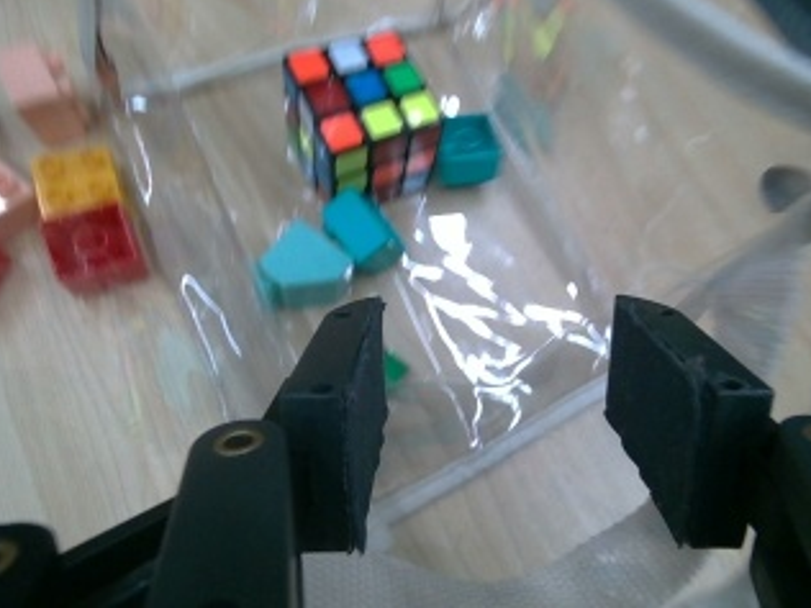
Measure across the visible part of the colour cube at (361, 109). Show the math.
Real size ≈ 7.3 cm
Endpoints: (349, 40), (378, 199)
Size in the image = sqrt((378 - 349)^2 + (199 - 40)^2) = 162 px
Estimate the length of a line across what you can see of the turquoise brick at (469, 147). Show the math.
Real size ≈ 3.6 cm
Endpoints: (469, 116), (469, 185)
Size in the image = 185 - 116 = 69 px
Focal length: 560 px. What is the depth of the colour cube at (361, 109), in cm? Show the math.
Distance = focal length * real size / size in the image = 560 * 7.3 / 162 = 25.2 cm
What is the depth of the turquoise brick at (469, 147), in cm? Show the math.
Distance = focal length * real size / size in the image = 560 * 3.6 / 69 = 29.2 cm
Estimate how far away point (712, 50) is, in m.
0.101
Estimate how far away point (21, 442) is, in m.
0.222
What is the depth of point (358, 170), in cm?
25.1
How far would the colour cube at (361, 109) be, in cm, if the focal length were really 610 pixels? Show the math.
Distance = focal length * real size / size in the image = 610 * 7.3 / 162 = 27.5 cm
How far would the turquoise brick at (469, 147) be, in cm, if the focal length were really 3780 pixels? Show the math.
Distance = focal length * real size / size in the image = 3780 * 3.6 / 69 = 197.2 cm
